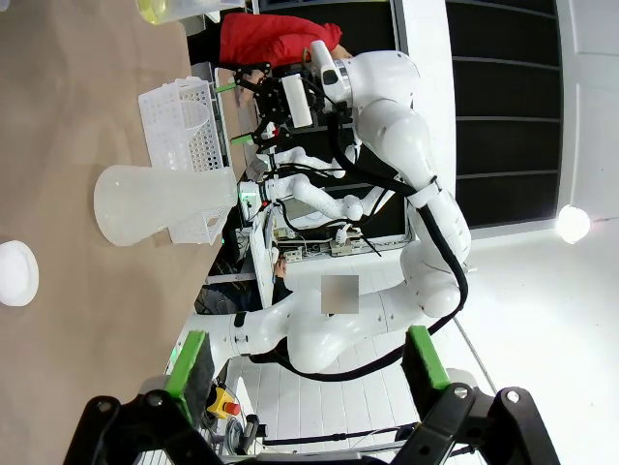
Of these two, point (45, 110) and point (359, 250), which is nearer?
point (45, 110)

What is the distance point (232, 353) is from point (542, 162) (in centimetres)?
559.7

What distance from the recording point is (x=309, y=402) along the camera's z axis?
9.270 ft

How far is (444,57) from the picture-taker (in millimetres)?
3680

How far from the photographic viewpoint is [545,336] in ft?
9.98

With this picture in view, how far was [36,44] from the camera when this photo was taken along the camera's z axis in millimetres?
232

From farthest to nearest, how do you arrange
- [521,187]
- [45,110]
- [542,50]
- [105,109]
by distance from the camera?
[521,187] → [542,50] → [105,109] → [45,110]

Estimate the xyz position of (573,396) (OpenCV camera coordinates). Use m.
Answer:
(2.424, 1.444, 2.302)

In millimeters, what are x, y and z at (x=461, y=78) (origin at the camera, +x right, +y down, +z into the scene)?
(2058, -2134, 4045)

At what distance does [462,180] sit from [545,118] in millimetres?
1763

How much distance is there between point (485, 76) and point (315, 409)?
454.6cm

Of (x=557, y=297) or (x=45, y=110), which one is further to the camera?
(x=557, y=297)

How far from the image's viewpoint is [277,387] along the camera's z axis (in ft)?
9.88

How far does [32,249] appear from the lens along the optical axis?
24.5 cm

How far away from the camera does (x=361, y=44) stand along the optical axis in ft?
12.82

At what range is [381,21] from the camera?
375.7cm

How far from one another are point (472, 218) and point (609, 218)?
2.18 metres

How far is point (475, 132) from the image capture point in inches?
172.43

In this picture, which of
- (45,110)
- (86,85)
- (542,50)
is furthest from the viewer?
(542,50)

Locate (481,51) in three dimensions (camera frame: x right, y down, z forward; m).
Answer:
(2.344, -2.525, 3.867)

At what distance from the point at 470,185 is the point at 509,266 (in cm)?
131.9

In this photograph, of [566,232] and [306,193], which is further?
[566,232]

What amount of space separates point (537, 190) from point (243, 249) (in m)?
4.86
